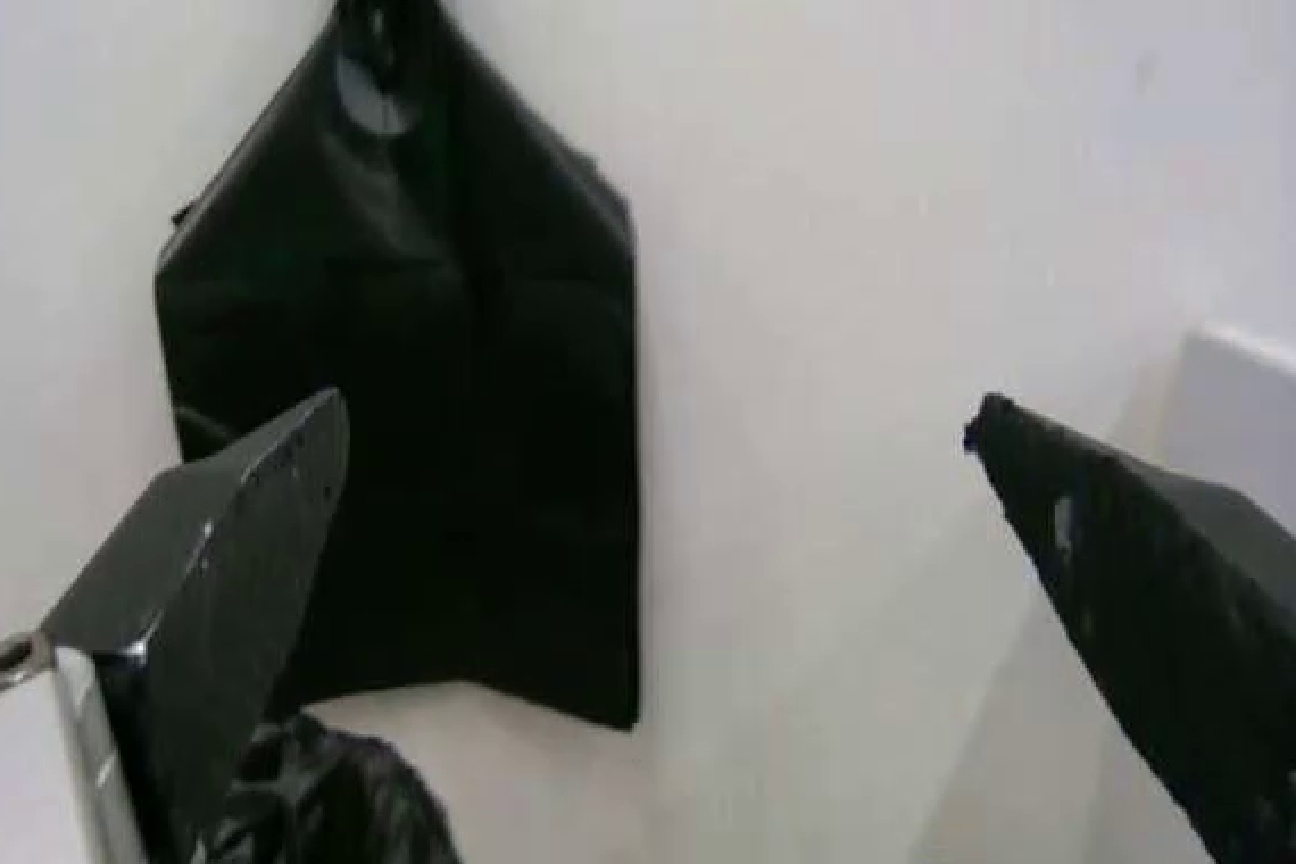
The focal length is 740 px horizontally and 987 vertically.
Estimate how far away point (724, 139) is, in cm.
46.1
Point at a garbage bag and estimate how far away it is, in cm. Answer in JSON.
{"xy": [401, 246], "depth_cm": 46.0}
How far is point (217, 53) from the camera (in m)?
0.469
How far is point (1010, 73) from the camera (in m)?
0.441
